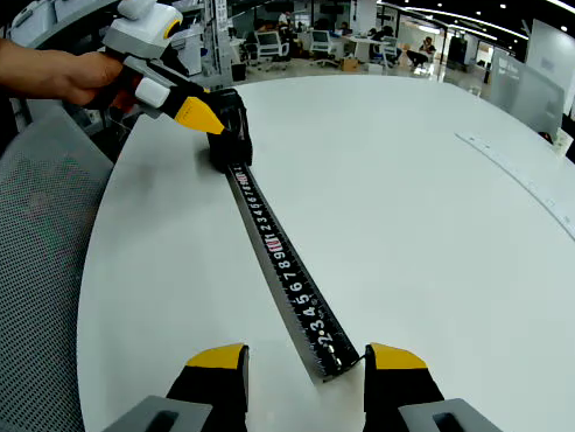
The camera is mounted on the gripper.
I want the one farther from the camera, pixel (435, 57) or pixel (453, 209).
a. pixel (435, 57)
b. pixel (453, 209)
a

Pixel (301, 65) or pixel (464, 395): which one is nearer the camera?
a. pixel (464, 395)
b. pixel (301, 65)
a

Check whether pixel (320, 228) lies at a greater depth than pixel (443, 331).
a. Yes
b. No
a

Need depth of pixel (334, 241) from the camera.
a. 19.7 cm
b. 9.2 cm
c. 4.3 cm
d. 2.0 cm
a

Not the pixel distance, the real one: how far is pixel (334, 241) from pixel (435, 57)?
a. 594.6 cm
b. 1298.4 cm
a

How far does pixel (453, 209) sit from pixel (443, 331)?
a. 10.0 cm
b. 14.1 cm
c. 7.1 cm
b

